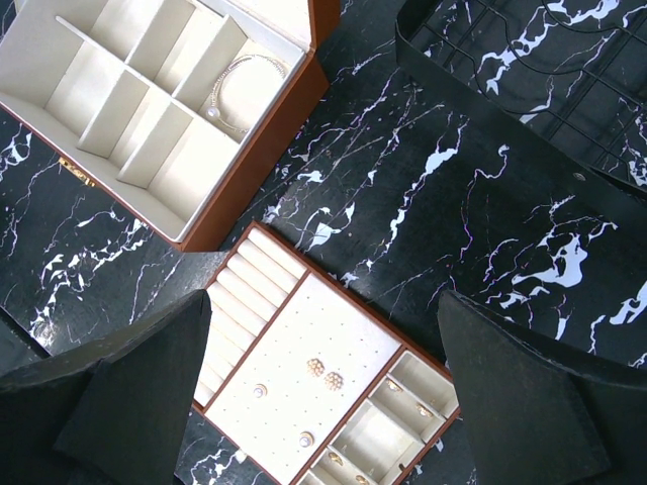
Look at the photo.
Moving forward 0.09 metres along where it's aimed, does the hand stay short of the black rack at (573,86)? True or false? True.
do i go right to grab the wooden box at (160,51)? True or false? False.
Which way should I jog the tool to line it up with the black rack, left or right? right
